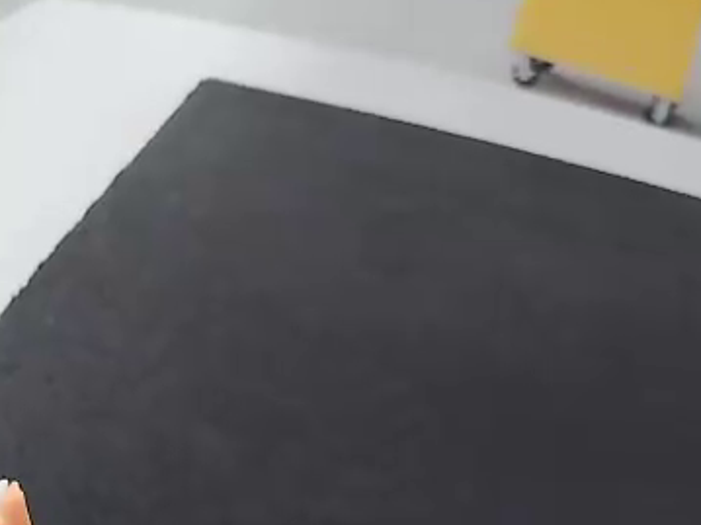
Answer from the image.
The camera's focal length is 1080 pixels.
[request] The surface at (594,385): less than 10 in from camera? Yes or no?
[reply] no
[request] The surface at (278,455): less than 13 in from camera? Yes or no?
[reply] no
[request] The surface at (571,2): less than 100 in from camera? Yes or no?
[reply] no
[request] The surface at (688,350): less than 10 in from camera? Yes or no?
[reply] no
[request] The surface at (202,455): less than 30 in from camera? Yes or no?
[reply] yes
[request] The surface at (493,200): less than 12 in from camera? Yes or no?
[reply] no
